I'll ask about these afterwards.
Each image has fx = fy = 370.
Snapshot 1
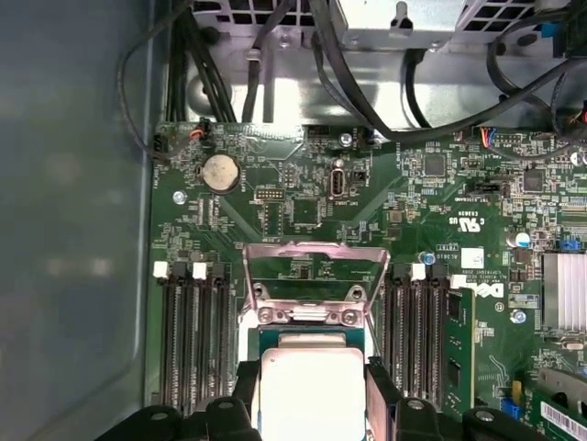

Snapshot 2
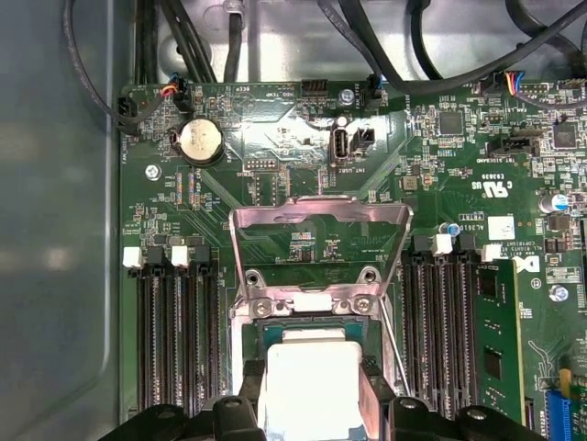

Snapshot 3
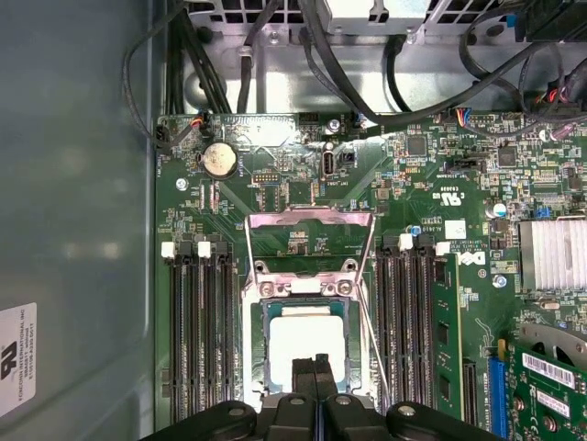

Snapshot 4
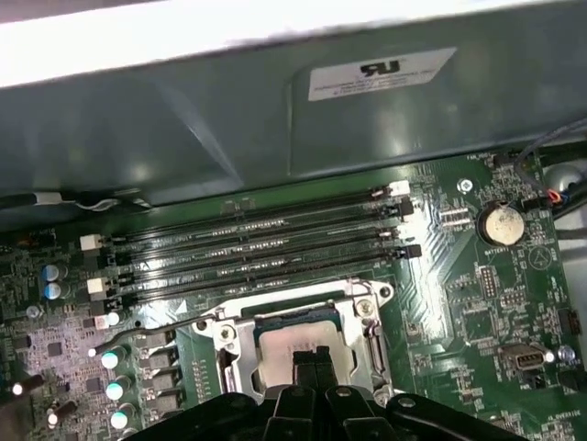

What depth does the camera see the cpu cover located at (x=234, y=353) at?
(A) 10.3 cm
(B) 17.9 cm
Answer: B
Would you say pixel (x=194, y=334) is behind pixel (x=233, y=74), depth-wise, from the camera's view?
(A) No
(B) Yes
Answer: B
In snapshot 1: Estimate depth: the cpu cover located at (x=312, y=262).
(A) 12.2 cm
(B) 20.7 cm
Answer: B
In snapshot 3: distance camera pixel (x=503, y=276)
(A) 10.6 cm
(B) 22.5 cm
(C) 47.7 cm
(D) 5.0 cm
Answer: B
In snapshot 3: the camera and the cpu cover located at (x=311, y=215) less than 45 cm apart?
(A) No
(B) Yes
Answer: B
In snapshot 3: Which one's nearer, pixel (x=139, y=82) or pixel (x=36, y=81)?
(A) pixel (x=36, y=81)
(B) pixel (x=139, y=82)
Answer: A
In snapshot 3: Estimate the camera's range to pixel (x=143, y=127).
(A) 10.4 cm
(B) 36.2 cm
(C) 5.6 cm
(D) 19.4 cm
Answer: D
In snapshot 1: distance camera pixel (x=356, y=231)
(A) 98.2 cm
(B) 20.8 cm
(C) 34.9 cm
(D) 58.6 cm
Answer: B
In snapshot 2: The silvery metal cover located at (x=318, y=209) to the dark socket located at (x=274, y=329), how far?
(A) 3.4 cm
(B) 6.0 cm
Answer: B
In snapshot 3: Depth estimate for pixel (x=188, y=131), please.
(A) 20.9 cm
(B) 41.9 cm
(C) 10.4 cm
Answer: A
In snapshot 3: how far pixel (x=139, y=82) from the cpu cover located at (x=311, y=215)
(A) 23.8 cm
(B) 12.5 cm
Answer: B
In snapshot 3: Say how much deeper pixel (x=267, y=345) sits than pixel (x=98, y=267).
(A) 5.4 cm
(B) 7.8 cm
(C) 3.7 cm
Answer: A
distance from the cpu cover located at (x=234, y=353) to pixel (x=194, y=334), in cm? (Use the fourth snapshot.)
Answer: 2.2 cm
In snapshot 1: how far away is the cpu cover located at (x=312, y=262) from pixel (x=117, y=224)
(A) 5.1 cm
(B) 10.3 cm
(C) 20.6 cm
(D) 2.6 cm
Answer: B
